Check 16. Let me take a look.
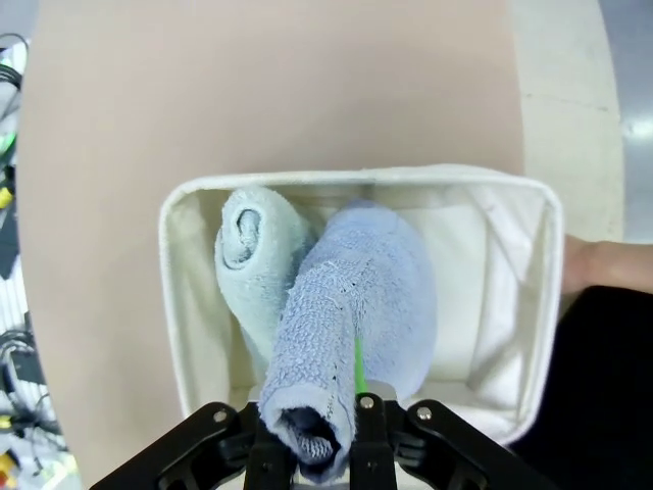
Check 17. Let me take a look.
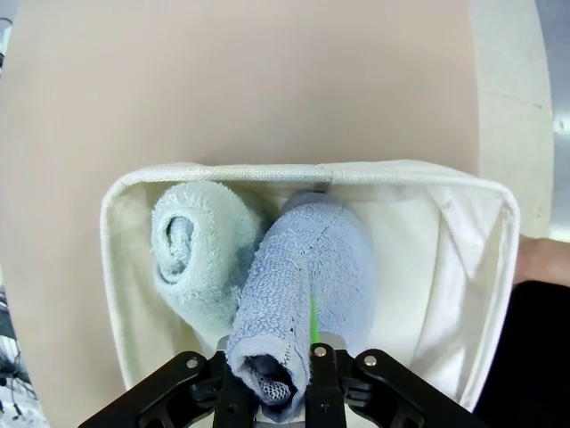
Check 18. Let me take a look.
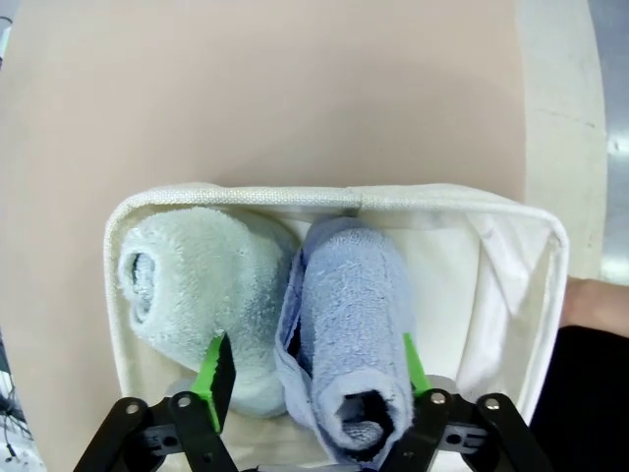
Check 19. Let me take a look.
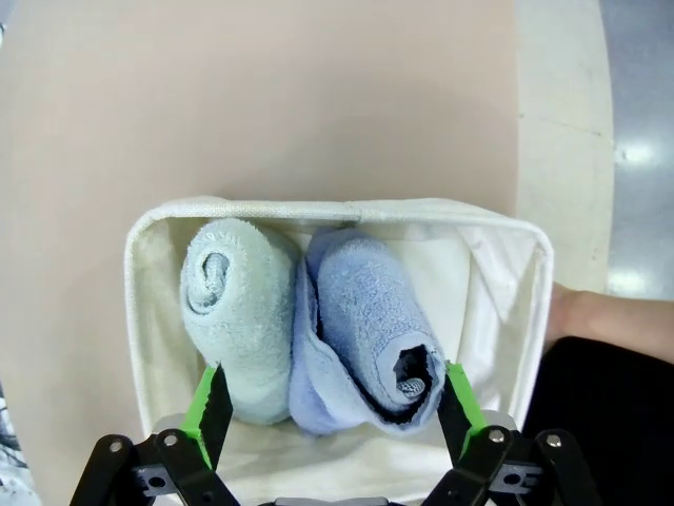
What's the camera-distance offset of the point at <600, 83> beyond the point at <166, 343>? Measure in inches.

39.8 inches

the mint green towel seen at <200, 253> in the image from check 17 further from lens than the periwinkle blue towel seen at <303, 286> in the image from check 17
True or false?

true

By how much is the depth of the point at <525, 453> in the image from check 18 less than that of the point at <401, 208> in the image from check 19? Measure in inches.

6.6 inches

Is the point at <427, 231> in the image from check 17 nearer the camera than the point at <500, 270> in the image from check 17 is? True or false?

false

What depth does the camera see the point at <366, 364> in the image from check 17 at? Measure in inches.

3.7 inches

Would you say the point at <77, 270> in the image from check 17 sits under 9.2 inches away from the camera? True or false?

false

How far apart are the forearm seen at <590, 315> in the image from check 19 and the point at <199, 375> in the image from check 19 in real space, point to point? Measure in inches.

15.7 inches

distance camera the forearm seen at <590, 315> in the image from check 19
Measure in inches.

14.1 inches

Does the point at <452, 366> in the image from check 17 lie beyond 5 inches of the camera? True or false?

true

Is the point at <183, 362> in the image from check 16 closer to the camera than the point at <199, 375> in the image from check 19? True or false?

true

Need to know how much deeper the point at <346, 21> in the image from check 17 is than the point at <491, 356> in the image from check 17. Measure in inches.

2.6 inches

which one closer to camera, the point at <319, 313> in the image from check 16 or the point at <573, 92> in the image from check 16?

the point at <319, 313> in the image from check 16

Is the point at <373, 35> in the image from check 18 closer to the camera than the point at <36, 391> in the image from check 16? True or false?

true

